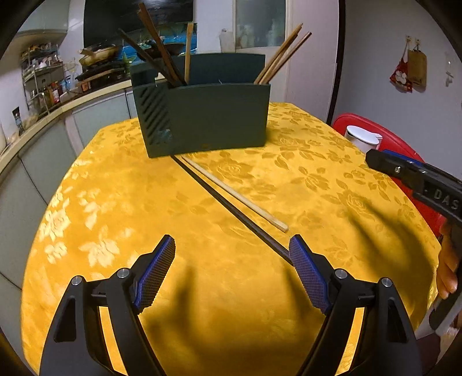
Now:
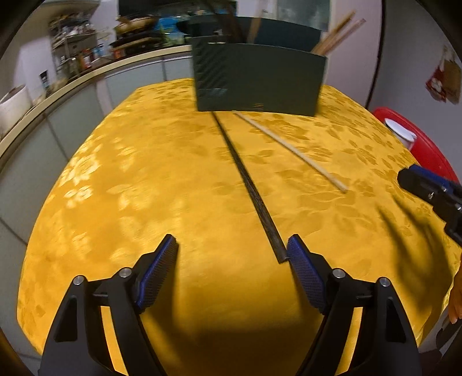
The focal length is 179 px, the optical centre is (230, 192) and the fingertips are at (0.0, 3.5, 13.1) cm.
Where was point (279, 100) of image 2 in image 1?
[224, 137]
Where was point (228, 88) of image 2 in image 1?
[173, 134]
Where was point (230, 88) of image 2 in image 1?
[175, 134]
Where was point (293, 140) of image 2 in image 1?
[237, 181]
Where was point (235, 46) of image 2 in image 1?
[174, 91]
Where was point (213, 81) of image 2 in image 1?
[158, 129]
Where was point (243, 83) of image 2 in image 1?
[187, 127]
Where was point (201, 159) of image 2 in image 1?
[150, 216]
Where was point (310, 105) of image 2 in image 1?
[258, 136]
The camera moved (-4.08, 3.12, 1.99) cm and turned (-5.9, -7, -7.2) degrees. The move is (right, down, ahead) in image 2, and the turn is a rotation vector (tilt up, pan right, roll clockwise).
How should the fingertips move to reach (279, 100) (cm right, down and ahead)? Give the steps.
In image 1: (224, 137)
Lens distortion: too large to triangulate
Depth ~ 25.2 cm
Right of the camera ~ 7.8 cm
Down from the camera ~ -14.7 cm
From the fingertips = (right, down, depth) - fingertips = (7.8, -14.7, 25.2) - (0.0, 3.5, 13.1) = (7.8, -18.2, 12.1) cm
Is that point where the fingertips would close? no
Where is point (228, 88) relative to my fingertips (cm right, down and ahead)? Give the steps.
In image 1: (173, 134)
Lens distortion: too large to triangulate
Depth ~ 24.1 cm
Right of the camera ~ -0.3 cm
Down from the camera ~ -15.8 cm
From the fingertips = (right, down, depth) - fingertips = (-0.3, -15.8, 24.1) - (0.0, 3.5, 13.1) = (-0.3, -19.3, 11.0) cm
Is that point where the fingertips would close? no
